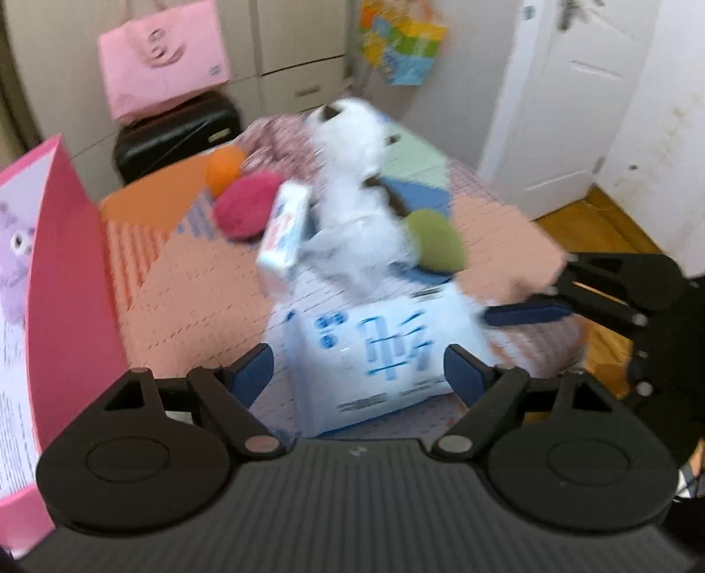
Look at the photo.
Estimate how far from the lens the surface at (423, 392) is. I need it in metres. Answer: Looks like 0.17 m.
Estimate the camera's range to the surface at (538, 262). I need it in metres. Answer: Approximately 0.25 m.
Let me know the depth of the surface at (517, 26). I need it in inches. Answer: The depth is 19 in.
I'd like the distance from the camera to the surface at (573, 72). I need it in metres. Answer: The surface at (573, 72) sits about 0.65 m away.
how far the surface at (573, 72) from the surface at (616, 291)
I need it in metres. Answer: They're about 0.89 m apart.
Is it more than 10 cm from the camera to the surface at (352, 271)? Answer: yes
